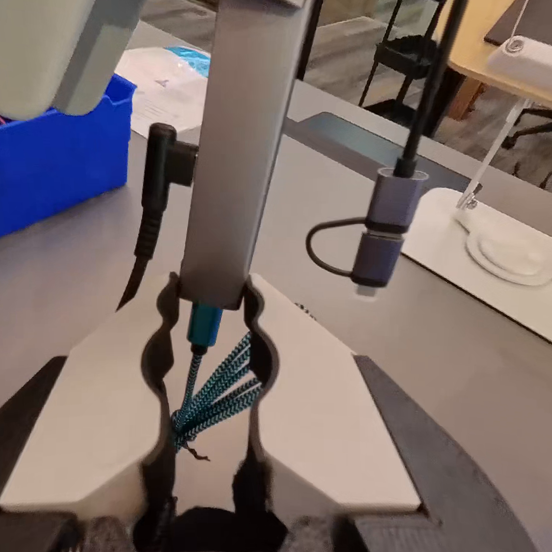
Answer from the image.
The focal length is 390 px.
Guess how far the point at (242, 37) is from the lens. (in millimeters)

I'd estimate 99 millimeters.

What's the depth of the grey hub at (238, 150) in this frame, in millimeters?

That's 110 millimeters.

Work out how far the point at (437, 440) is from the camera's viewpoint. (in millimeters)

That's 77 millimeters.

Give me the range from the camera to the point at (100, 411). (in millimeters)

Roughly 71 millimeters.

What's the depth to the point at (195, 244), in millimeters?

About 120 millimeters.

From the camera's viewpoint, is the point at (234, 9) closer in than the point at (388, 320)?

yes

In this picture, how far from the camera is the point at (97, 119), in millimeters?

The camera is 345 millimeters from the point at (97, 119).

